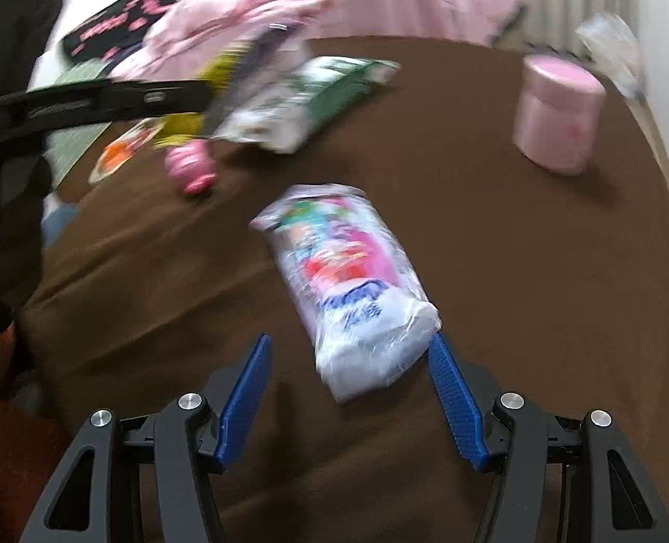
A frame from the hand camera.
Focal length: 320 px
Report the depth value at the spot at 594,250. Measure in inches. 5.3in
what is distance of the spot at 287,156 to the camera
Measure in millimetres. 232mm
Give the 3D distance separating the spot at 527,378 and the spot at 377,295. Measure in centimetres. 7.3cm
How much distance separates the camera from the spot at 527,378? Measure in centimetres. 11.1cm
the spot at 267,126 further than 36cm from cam no
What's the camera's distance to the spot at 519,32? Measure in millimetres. 1119mm
